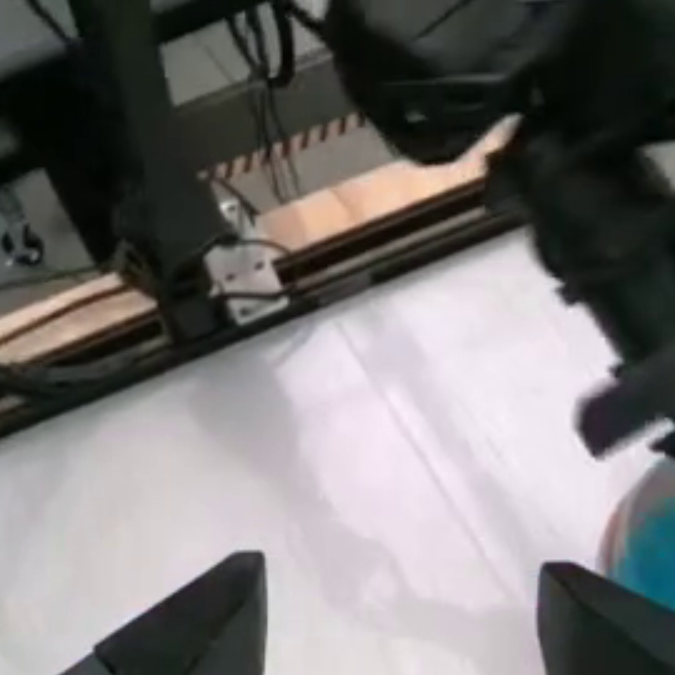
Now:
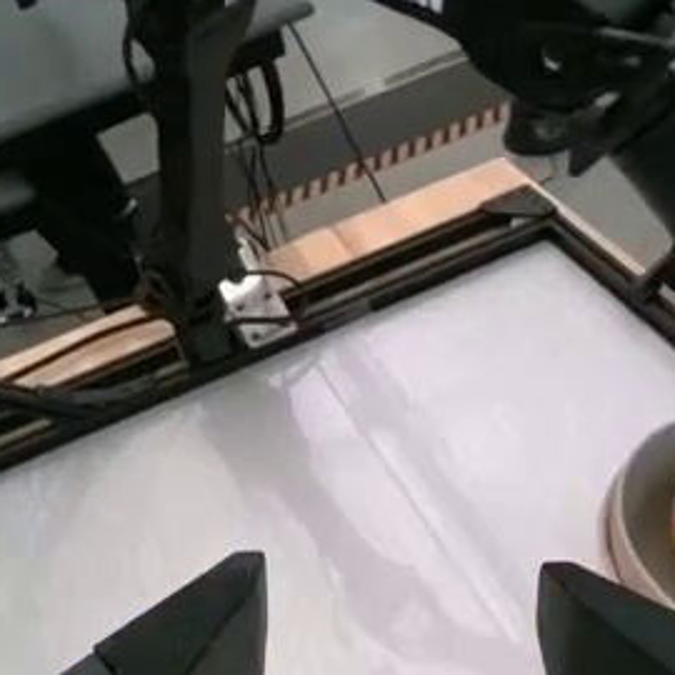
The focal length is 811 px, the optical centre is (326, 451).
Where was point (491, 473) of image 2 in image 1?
[490, 474]
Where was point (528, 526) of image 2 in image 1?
[531, 525]
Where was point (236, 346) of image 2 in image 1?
[222, 322]
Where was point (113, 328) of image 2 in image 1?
[97, 296]
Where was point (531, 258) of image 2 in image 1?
hidden
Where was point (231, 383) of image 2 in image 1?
[217, 361]
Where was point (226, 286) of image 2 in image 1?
[213, 255]
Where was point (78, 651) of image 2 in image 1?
[44, 652]
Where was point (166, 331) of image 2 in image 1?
[149, 302]
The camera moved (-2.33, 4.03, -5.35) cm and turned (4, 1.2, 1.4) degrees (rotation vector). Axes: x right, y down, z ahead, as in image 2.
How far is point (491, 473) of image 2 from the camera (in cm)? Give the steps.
Match in image 1: (490, 474)
Lens distortion: small
Without the rotation = (490, 474) rotated by (-4, -1.2, -1.4) degrees = (474, 527)
Disparity in y = 527 - 473 = 54 px
Pixels from centre = 527 - 451 = 76 px
Depth = (focal length × move down - pixels from centre × move ahead) / disparity = (811 × 4.03 - 76 × (-5.35)) / 54 = (3268.33 - (-406.6)) / 54 = 3674.93 / 54 = 68.1 cm
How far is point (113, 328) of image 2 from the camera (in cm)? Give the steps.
Match in image 1: (97, 296)
Lens distortion: small
Without the rotation = (97, 296) rotated by (-4, -1.2, -1.4) degrees = (78, 359)
Disparity in x = 78 - 113 = -35 px
Pixels from centre = 78 - 326 = -248 px
Depth = (focal length × move right - pixels from centre × move ahead) / disparity = (811 × (-2.33) - (-248) × (-5.35)) / (-35) = (-1889.63 - 1326.8) / (-35) = -3216.43 / (-35) = 91.9 cm
